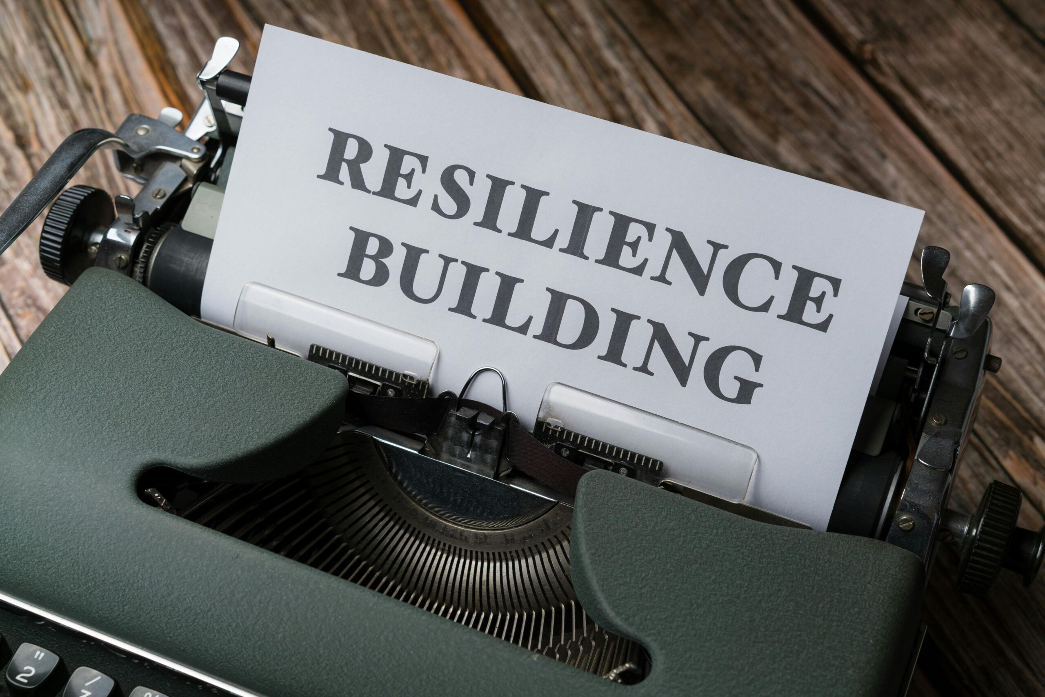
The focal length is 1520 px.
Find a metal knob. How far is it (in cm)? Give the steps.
Pixel: (74, 232)
Edges: (52, 278), (94, 188)
Span in the image = sqrt((94 - 52)^2 + (278 - 188)^2) = 99 px
Actual span ≈ 3.4 cm
Distance from the camera = focal length * actual span / span in the image = 1520 * 3.4 / 99 = 52.2 cm
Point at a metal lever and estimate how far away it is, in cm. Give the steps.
Pixel: (211, 84)
Edges: (219, 38), (223, 144)
Span in the image = sqrt((223 - 219)^2 + (144 - 38)^2) = 106 px
Actual span ≈ 3.6 cm
Distance from the camera = focal length * actual span / span in the image = 1520 * 3.6 / 106 = 51.6 cm
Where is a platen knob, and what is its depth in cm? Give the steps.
Pixel: (989, 538)
Edges: (970, 593), (1006, 484)
Span in the image = sqrt((1006 - 970)^2 + (593 - 484)^2) = 115 px
Actual span ≈ 3.5 cm
Distance from the camera = focal length * actual span / span in the image = 1520 * 3.5 / 115 = 46.3 cm
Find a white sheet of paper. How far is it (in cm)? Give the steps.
Pixel: (588, 172)
Edges: (238, 141), (876, 355)
Span in the image = sqrt((876 - 238)^2 + (355 - 141)^2) = 673 px
Actual span ≈ 20.9 cm
Distance from the camera = focal length * actual span / span in the image = 1520 * 20.9 / 673 = 47.2 cm
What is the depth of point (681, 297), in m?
0.47
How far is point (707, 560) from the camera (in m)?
0.44
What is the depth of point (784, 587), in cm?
43.4
